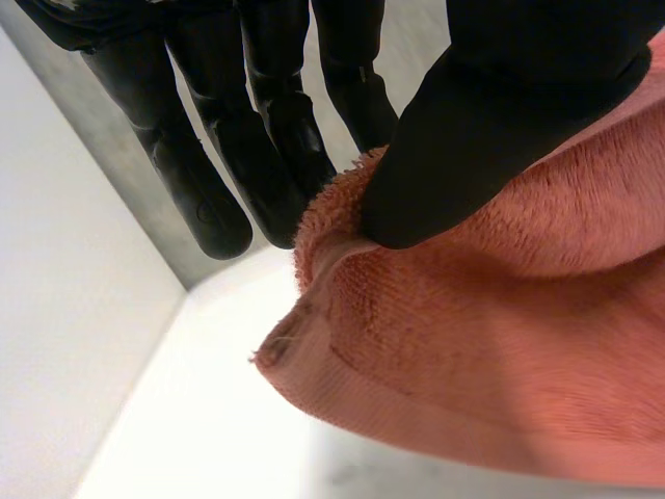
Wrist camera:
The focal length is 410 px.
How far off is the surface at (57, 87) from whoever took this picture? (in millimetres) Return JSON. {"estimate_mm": 663}
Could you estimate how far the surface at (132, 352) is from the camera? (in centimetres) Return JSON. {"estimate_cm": 54.8}
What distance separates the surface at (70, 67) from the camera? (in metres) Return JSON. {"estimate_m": 0.655}
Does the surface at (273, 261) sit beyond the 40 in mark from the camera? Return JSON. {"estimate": false}
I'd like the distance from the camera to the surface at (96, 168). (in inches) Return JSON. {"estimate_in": 27.1}
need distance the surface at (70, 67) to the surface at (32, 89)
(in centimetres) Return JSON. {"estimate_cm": 6.8}
